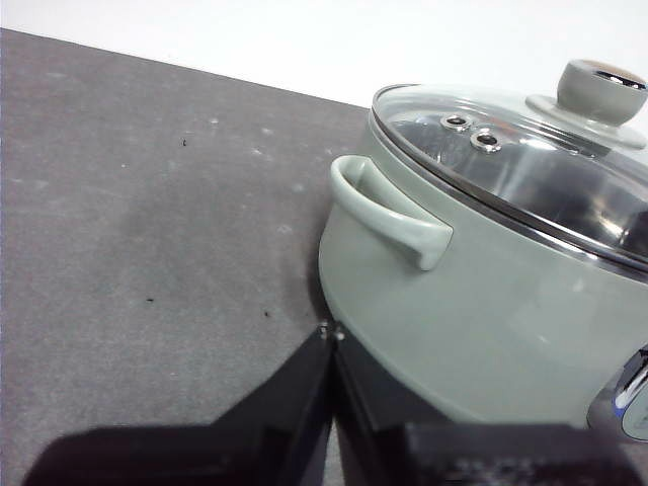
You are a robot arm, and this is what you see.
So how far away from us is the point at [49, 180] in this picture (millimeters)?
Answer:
363 mm
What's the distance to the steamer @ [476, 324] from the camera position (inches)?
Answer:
8.5 in
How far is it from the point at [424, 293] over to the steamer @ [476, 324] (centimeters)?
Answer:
2.8 cm
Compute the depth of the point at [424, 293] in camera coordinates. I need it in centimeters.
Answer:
22.6 cm
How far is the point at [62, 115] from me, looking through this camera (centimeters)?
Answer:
45.6 cm
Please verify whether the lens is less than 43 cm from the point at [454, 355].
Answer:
Yes
